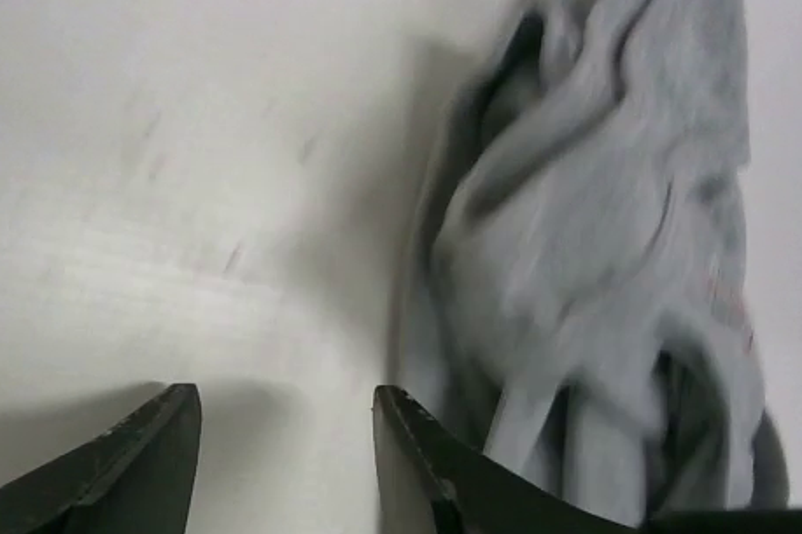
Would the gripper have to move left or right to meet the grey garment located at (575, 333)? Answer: I'd say right.
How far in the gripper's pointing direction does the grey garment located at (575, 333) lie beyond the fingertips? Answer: Something like 2.6 centimetres.
